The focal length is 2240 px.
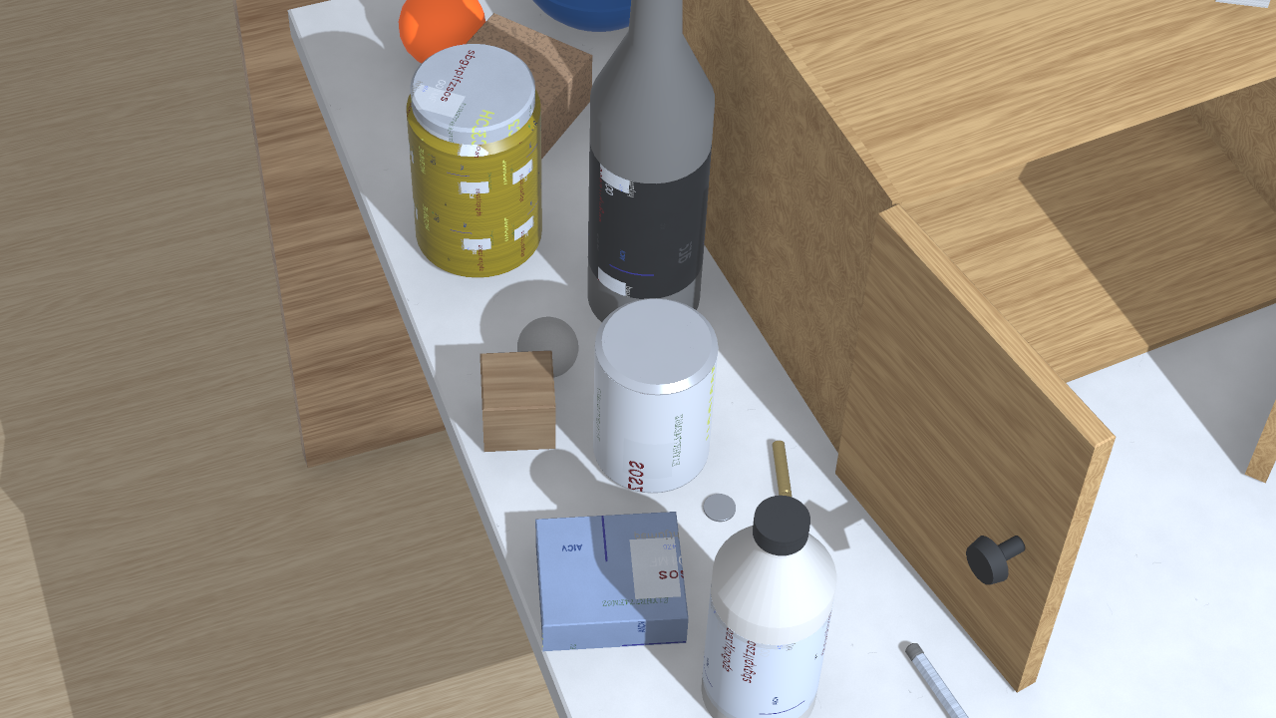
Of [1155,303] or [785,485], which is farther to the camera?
[1155,303]

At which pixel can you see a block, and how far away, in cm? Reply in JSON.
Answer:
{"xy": [518, 401], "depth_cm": 139.0}

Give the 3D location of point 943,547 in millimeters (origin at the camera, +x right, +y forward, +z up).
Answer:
(181, 1325, -112)

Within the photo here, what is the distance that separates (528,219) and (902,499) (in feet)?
1.061

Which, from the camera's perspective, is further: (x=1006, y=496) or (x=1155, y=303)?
(x=1155, y=303)

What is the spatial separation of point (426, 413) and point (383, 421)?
0.159 ft

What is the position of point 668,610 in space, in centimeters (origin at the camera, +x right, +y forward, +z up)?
(1.8, 131.8, -14.8)

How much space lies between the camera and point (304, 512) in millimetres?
2393

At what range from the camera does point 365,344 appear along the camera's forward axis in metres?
2.303

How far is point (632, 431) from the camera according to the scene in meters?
1.354

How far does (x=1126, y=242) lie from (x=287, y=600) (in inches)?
43.42

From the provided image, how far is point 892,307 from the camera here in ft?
4.114

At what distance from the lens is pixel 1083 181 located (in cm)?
157.3

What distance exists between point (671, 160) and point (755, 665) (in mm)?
315

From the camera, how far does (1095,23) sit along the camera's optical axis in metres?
1.320

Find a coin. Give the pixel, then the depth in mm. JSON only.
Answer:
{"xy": [719, 508], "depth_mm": 1397}

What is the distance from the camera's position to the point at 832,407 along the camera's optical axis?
141.1 cm

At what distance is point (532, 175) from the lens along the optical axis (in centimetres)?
145.8

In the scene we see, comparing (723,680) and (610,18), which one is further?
(610,18)
